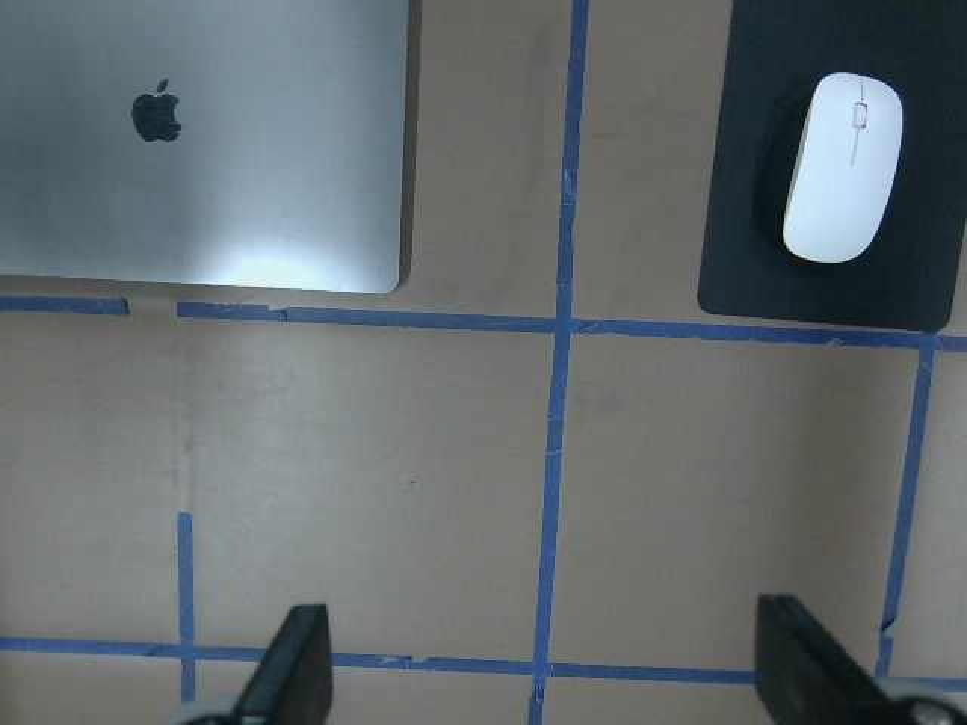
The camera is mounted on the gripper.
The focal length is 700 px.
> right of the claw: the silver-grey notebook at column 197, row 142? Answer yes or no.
No
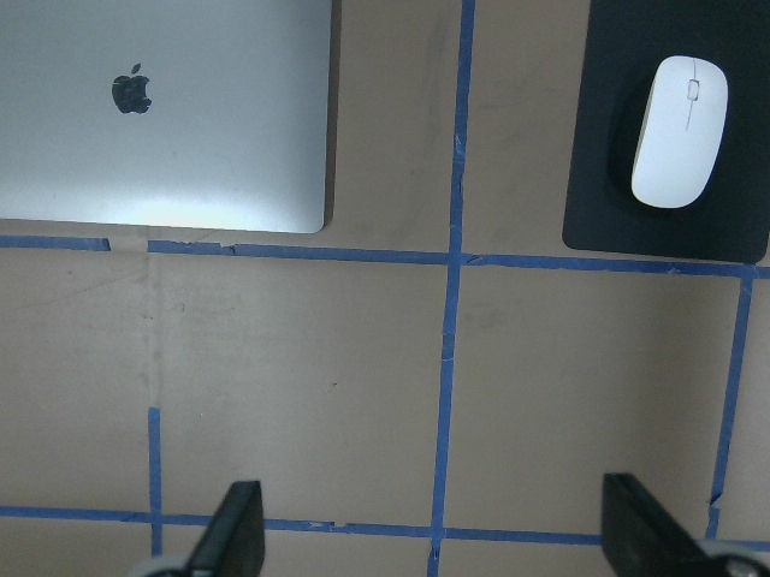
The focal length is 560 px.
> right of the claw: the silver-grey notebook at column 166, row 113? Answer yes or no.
No
